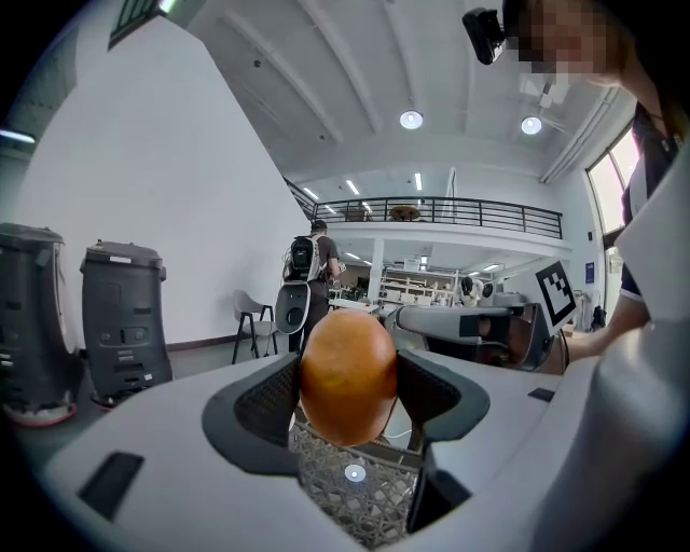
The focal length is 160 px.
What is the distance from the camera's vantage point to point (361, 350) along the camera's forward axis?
0.084 m

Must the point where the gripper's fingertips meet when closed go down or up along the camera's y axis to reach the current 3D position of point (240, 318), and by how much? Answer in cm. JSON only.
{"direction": "down", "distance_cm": 36.0}

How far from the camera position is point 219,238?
1.577m

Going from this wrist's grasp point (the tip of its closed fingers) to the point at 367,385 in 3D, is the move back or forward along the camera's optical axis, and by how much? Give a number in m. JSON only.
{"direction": "back", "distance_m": 0.033}

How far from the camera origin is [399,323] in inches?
6.59

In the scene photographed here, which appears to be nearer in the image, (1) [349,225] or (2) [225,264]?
(2) [225,264]

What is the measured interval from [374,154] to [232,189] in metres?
4.764

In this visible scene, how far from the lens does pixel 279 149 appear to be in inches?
200.28

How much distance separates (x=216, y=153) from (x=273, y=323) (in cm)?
205.9

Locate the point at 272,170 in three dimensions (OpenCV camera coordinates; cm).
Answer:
(-105.9, -152.2, 201.5)

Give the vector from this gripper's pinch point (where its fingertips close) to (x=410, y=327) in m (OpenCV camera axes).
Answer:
(0.060, 0.001, 0.049)

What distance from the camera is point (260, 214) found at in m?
2.023

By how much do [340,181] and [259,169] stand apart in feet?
17.606

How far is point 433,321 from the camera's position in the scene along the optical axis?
14.7 cm

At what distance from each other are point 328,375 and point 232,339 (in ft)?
8.007

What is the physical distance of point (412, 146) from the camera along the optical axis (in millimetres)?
4016

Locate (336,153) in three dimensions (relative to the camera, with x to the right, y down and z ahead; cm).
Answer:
(-29.8, -436.8, 503.6)

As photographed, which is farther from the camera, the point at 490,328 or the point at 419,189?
the point at 419,189

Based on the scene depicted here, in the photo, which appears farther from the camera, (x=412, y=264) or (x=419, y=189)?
(x=419, y=189)

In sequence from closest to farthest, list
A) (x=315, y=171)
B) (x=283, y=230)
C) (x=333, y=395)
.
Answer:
(x=333, y=395)
(x=283, y=230)
(x=315, y=171)

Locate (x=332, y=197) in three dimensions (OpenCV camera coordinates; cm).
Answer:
(-64.4, -396.2, 782.1)

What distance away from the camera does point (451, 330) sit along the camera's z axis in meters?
0.136

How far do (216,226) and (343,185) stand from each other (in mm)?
6401

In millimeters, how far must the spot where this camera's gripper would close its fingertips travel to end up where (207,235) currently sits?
2067

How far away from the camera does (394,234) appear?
4.071 m

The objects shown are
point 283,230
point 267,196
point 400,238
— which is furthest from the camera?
point 400,238

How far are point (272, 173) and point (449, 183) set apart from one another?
235.68 inches
